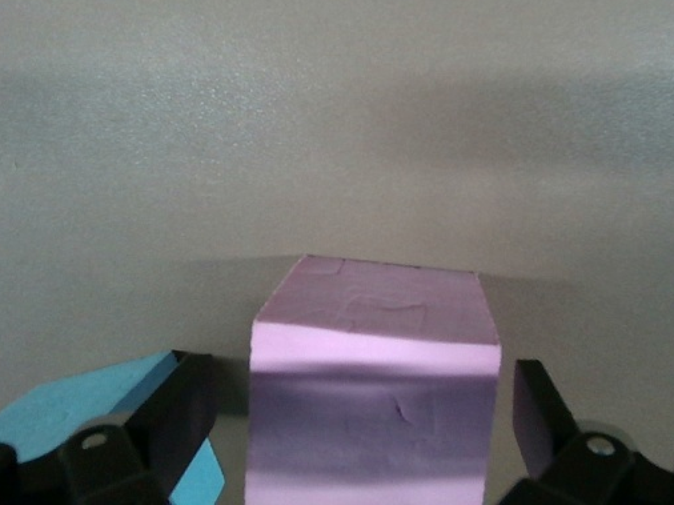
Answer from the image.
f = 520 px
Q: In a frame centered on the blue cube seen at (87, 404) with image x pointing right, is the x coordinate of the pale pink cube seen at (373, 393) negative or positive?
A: positive
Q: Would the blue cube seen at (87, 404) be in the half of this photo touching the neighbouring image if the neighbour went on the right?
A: no
